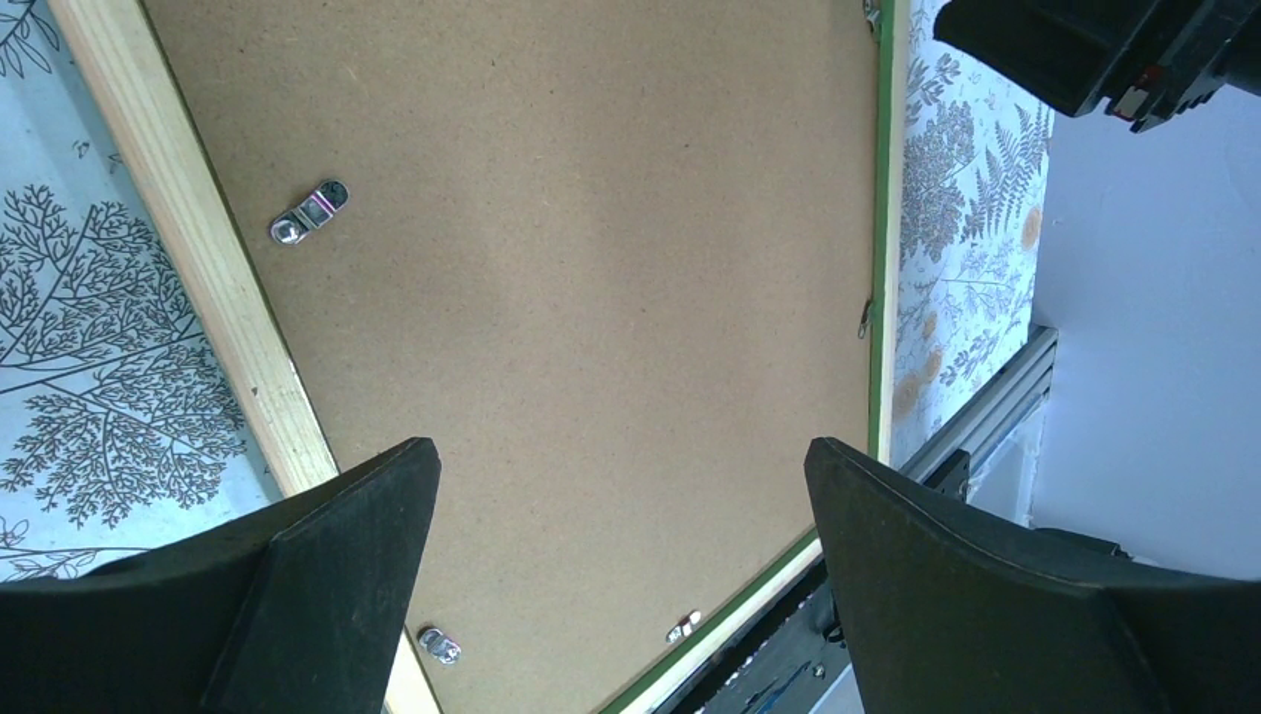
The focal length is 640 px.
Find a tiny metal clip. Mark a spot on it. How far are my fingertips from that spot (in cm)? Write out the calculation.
Where the fingertips would meet: pixel (624, 444), depth ≈ 14.9 cm
Tiny metal clip: pixel (321, 204), depth ≈ 18.1 cm
Forward = object depth - fingertip depth = 18.1 - 14.9 = 3.2 cm
Right of the fingertips ≈ -8.7 cm
Down from the fingertips ≈ -6.4 cm
Distance = √(forward² + right² + down²) = √(3.2² + (-8.7)² + (-6.4)²) = 11.3 cm
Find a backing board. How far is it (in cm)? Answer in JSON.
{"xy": [576, 293], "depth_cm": 24.8}
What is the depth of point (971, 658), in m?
0.08
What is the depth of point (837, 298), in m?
0.37
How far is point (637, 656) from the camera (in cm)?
34.1
